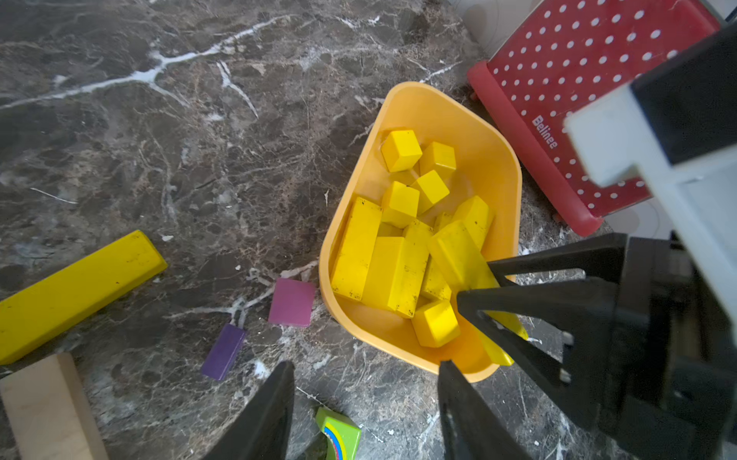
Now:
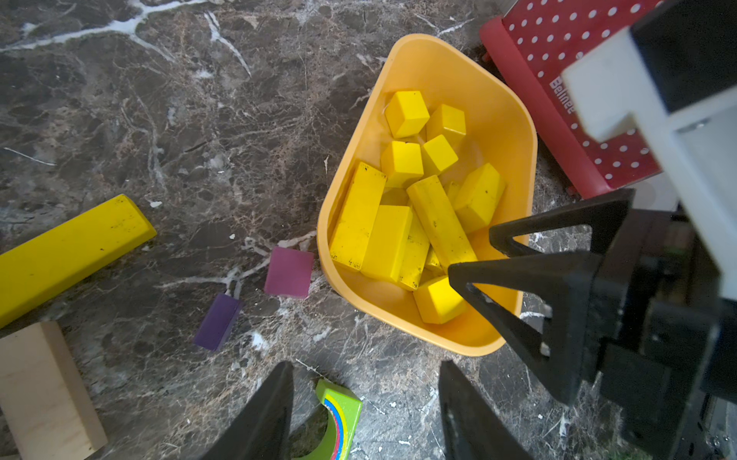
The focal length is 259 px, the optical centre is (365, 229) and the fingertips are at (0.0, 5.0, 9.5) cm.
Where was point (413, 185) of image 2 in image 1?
[407, 217]
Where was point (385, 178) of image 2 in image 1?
[381, 211]
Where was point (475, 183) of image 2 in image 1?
[465, 214]
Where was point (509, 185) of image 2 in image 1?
[497, 216]
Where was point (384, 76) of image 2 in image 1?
[381, 118]
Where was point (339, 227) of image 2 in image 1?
[339, 260]
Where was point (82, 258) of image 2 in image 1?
[99, 292]
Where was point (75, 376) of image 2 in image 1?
[85, 407]
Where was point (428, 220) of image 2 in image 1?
[423, 249]
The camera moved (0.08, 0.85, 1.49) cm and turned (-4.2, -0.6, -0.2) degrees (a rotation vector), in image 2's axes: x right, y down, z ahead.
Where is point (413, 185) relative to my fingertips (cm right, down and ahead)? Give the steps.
In image 1: (407, 217)
Lens distortion: small, but non-square pixels can throw off triangulation
Estimated depth ~ 23.3 cm
Right of the camera ~ 4.3 cm
Down from the camera ~ -3.7 cm
Offset = (right, down, depth) - fingertips = (4.3, -3.7, 23.3) - (0.0, 5.0, 9.5) = (4.3, -8.7, 13.8) cm
Between the fingers? no
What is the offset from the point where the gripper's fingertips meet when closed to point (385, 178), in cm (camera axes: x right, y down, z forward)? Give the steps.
In image 1: (381, 211)
Lens distortion: small, but non-square pixels can throw off triangulation
Estimated depth ~ 24.1 cm
Right of the camera ~ 1.9 cm
Down from the camera ~ -4.4 cm
Offset = (right, down, depth) - fingertips = (1.9, -4.4, 24.1) - (0.0, 5.0, 9.5) = (1.9, -9.4, 14.6) cm
Between the fingers? no
